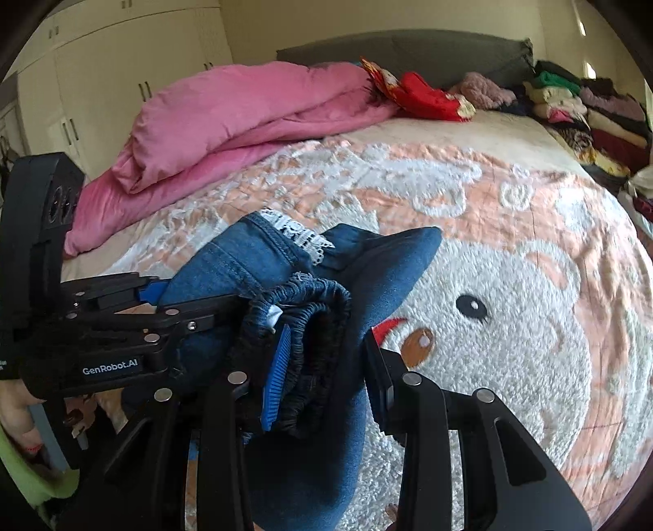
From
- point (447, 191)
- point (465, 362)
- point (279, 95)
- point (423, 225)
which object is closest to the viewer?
point (465, 362)

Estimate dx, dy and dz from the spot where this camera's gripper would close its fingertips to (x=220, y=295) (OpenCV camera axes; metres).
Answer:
(-0.064, -0.020, 0.014)

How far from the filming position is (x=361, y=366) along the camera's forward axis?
0.328 ft

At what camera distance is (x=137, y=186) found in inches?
17.05

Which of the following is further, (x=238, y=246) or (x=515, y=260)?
(x=515, y=260)

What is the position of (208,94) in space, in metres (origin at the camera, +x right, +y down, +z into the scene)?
(-0.247, -0.372, 0.399)

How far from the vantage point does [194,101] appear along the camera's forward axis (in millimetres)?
390

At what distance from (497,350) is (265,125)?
2.183ft

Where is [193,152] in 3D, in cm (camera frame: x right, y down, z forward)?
(-28.0, -25.0, 44.4)

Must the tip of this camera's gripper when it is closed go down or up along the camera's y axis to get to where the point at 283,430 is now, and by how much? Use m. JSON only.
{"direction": "down", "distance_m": 0.040}

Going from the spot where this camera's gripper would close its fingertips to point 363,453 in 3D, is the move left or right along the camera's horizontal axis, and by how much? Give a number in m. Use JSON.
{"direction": "right", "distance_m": 0.023}

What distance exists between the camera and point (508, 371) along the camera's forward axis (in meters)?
0.134

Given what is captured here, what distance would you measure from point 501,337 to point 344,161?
0.408 m

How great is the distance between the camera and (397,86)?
0.791 metres

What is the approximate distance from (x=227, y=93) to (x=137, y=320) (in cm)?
53.9

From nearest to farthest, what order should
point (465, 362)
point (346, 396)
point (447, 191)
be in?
point (346, 396), point (465, 362), point (447, 191)

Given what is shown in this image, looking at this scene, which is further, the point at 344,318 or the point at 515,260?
the point at 515,260

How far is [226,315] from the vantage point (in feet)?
0.455

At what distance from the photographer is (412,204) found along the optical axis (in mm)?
311

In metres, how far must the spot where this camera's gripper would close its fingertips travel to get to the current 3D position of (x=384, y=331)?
0.077

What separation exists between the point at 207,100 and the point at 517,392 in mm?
650

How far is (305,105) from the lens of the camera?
2.020ft

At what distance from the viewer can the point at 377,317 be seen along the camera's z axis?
118mm

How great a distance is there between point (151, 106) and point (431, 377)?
2.397ft

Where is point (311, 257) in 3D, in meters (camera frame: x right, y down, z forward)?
(-0.010, -0.009, 0.193)

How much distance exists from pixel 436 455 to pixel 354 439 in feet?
0.190

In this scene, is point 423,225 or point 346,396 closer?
point 346,396
